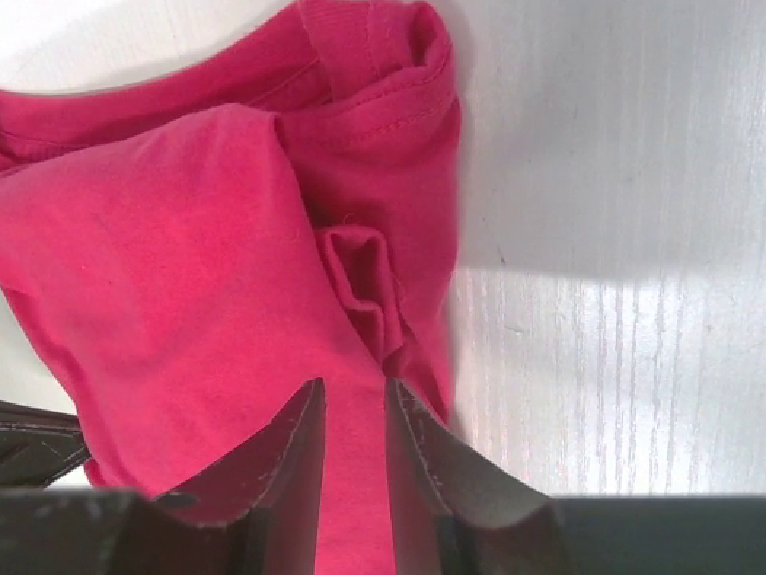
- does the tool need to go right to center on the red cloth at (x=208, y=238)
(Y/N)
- N
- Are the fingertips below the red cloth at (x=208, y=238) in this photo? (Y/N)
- Y.
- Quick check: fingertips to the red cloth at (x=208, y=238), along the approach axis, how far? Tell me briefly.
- 0.031 metres or so.
